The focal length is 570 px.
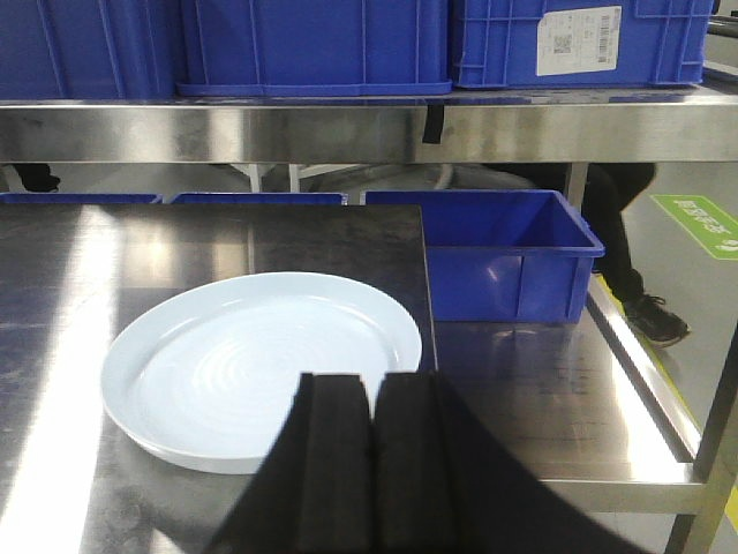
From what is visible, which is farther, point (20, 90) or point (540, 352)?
point (540, 352)

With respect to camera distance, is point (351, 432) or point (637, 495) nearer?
point (351, 432)

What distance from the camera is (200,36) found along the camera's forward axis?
72.2 centimetres

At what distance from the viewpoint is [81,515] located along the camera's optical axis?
0.262m

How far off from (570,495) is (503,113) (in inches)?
20.96

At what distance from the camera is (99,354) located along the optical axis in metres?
0.372

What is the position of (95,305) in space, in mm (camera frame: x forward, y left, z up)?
(430, 203, -36)

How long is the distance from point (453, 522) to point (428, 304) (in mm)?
340

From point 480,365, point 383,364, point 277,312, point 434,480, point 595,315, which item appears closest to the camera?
point 434,480

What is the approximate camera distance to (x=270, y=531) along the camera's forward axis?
75 millimetres

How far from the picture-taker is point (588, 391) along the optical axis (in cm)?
95.1

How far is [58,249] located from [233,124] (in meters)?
0.197

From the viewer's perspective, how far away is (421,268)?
46.8 cm

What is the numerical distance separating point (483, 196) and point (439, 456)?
4.075ft

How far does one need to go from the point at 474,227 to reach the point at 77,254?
3.117 ft

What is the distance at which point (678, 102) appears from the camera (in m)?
0.547

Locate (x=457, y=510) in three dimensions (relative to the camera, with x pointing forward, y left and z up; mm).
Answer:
(78, -12, -34)

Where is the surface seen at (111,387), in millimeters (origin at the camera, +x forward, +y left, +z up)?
(325, 144, -73)

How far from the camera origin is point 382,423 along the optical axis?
99 mm

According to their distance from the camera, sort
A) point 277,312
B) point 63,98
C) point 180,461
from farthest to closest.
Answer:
point 63,98 > point 277,312 > point 180,461

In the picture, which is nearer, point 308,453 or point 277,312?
point 308,453

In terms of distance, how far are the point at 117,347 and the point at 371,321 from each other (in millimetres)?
156

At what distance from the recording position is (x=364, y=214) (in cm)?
57.5
